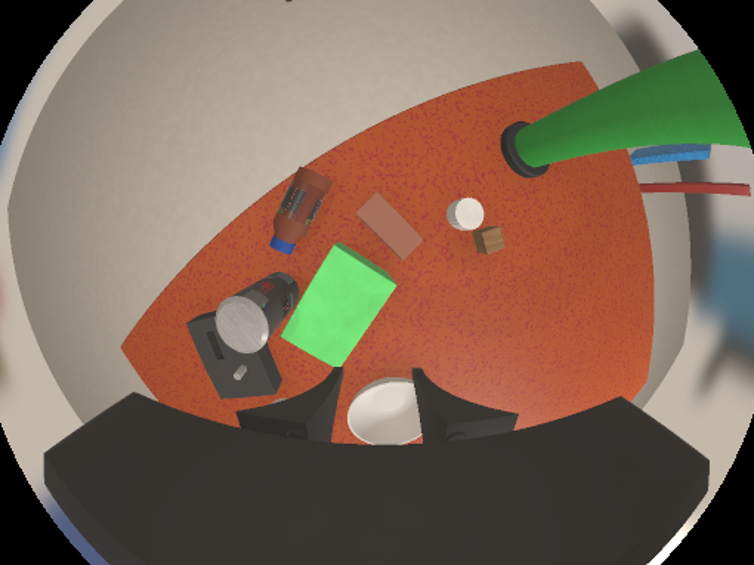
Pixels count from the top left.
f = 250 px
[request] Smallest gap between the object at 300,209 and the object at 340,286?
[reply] 3.7 centimeters.
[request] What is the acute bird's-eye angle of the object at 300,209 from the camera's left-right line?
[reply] 63°.
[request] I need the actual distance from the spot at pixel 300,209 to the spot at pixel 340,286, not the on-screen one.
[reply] 9.8 centimeters.
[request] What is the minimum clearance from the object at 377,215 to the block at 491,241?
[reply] 7.7 centimeters.
